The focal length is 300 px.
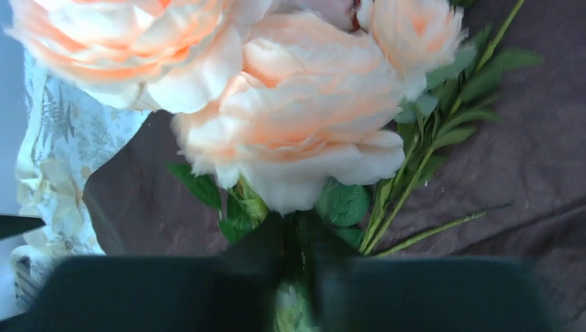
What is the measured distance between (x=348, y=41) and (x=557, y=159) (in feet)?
0.581

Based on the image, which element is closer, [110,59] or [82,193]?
[110,59]

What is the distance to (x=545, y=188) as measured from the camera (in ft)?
0.627

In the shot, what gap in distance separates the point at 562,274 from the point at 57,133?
22.74 inches

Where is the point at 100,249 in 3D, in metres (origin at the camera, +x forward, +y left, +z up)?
(0.425, 0.281, -0.115)

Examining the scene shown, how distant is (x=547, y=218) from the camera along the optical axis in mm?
193

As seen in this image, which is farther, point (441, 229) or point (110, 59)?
point (441, 229)

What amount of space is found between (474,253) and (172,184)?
0.982 ft

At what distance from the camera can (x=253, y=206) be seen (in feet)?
0.369

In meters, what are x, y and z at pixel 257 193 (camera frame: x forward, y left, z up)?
(0.103, 0.013, -0.008)

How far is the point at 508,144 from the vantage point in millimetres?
196

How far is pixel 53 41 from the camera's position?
88 mm

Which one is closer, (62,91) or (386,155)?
(386,155)

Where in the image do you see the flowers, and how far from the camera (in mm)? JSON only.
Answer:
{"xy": [297, 132], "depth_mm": 96}

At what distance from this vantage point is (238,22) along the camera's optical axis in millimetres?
91

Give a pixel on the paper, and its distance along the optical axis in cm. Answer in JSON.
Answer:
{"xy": [526, 153], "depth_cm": 19.3}

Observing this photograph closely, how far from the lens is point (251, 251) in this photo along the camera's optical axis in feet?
0.271

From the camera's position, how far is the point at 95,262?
3.3 cm

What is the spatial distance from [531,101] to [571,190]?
0.201ft
